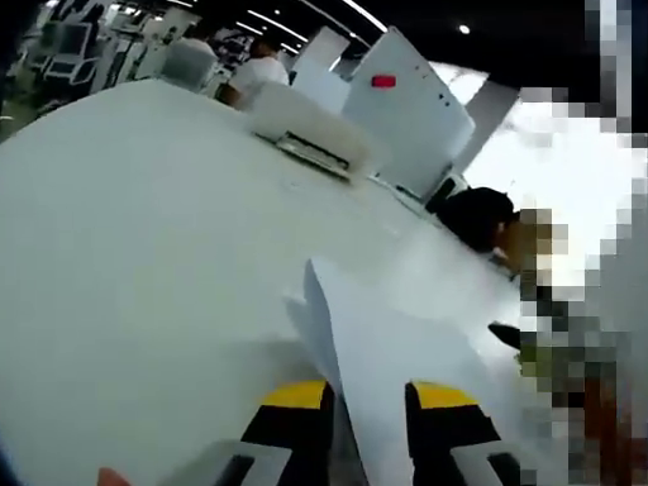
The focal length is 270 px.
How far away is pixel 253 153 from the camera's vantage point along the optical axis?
0.509 meters

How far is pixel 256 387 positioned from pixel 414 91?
1.300 metres

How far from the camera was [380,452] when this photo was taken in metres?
0.122

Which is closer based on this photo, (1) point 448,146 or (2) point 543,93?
(1) point 448,146

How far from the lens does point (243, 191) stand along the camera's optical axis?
34.5 centimetres

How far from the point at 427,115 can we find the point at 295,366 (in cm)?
135.8

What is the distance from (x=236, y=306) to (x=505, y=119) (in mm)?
3359

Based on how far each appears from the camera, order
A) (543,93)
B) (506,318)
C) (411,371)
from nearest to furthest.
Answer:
(411,371) < (506,318) < (543,93)

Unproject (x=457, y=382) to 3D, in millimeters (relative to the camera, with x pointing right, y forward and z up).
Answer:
(130, 215, -140)

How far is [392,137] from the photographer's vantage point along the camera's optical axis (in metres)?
1.198

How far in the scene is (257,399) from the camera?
131 millimetres

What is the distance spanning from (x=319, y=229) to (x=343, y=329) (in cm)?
18.4

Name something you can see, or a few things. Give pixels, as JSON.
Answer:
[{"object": "white table", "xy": [113, 284]}]

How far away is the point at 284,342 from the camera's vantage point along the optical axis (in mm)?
178

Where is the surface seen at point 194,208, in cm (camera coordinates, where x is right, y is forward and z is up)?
(-13.5, 25.2, 3.7)

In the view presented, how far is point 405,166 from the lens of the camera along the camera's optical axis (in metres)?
1.348

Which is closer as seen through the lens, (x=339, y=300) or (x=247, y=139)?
(x=339, y=300)

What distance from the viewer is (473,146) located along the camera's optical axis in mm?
2622
